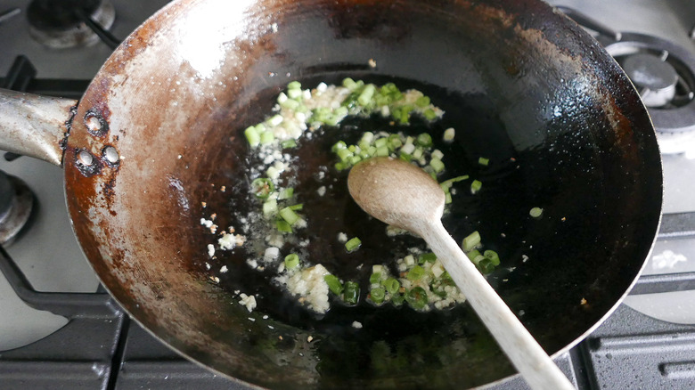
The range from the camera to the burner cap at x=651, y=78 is 561 mm.
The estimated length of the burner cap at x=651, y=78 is 52 mm.
